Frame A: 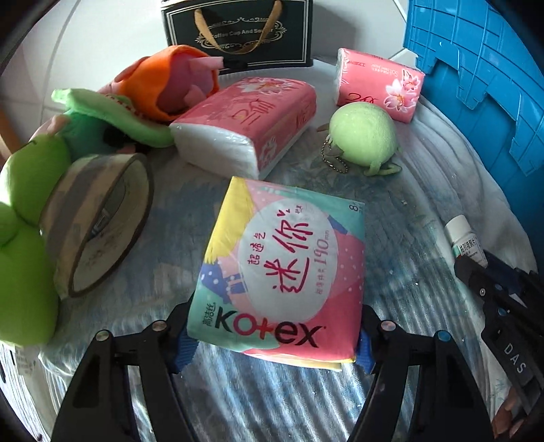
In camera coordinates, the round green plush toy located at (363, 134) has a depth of 143 mm.
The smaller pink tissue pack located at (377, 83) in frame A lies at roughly 187 mm from the camera.
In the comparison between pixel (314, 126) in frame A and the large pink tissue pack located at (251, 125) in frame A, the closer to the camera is the large pink tissue pack located at (251, 125) in frame A.
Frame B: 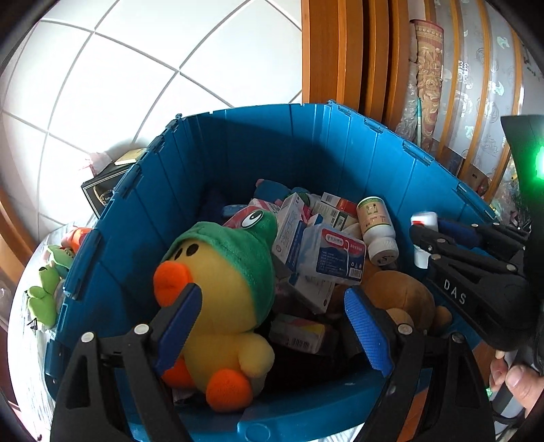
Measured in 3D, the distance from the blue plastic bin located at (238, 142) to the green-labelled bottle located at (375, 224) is 395 mm.
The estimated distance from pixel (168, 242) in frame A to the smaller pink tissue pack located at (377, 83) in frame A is 287 mm.
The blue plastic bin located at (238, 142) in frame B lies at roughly 504 mm from the camera.
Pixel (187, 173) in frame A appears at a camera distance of 177 mm.
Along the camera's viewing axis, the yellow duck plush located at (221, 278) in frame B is 146 mm out.
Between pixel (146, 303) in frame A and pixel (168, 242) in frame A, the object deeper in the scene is pixel (168, 242) in frame A.
